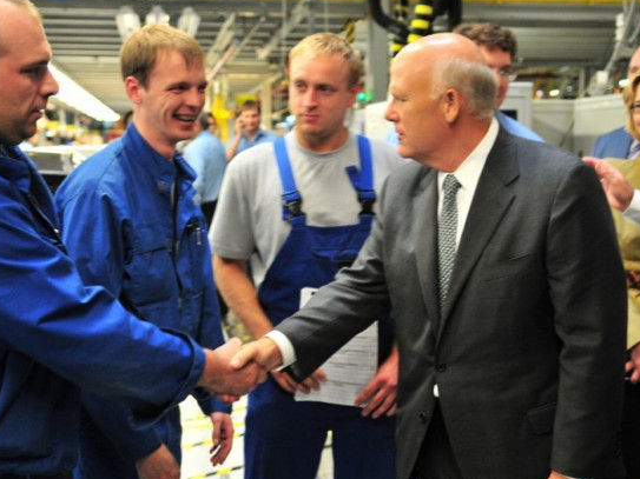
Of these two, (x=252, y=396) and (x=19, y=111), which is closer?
(x=19, y=111)

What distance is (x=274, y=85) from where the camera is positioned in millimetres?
20172

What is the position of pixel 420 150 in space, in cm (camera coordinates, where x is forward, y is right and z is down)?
(228, 27, -24)

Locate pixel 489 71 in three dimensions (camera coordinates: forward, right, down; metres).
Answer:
(2.25, 0.45, -0.45)

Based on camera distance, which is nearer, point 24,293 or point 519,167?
point 24,293

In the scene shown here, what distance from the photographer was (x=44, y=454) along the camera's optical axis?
193 centimetres

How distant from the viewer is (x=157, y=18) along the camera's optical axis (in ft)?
27.7

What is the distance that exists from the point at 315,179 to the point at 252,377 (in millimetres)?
808

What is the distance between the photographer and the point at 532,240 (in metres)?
2.08

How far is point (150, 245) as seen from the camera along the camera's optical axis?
2485 millimetres

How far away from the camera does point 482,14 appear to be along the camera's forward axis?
937 centimetres

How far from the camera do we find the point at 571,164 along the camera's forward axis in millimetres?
2095

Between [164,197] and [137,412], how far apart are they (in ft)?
2.40

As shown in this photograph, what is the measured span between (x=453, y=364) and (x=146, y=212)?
1005 millimetres

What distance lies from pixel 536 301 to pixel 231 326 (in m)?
6.74

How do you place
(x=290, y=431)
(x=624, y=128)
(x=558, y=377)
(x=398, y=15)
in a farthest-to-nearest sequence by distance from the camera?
(x=398, y=15) > (x=624, y=128) > (x=290, y=431) > (x=558, y=377)

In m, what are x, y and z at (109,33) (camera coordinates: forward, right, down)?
(11.03, -2.76, -2.70)

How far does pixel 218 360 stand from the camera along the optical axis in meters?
2.40

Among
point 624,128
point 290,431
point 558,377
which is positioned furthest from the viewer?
point 624,128

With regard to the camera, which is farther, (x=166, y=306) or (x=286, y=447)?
(x=286, y=447)

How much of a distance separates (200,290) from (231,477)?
2.67 metres

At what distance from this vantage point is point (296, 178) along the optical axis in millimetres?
3010

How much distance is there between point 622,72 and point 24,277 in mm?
9014
